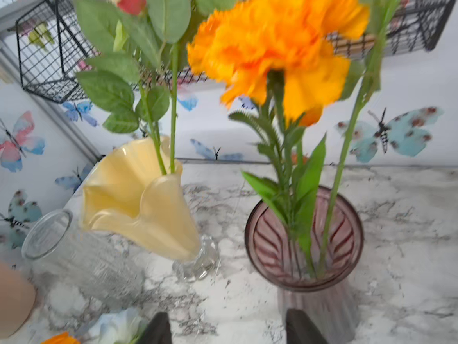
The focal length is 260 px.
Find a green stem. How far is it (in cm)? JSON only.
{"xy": [174, 49], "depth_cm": 22.1}
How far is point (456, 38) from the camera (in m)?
0.336
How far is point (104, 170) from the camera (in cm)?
36.8
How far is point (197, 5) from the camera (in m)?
0.195
